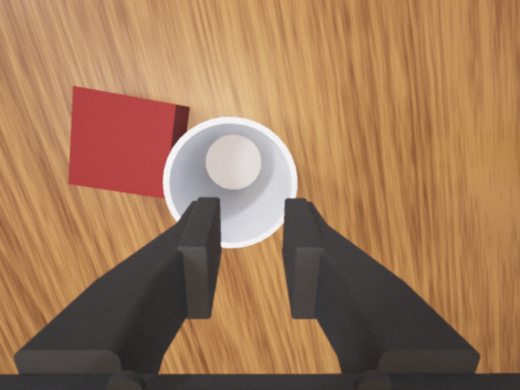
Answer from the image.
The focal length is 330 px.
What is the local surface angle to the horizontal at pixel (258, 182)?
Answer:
83°.
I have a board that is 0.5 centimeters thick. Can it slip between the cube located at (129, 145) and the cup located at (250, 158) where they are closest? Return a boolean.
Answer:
True
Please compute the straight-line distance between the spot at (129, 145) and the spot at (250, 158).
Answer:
9.8 centimeters.
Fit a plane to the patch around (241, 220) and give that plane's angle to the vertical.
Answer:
7°.
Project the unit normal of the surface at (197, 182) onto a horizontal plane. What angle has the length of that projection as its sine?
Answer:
83°.
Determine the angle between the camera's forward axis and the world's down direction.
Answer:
14°.
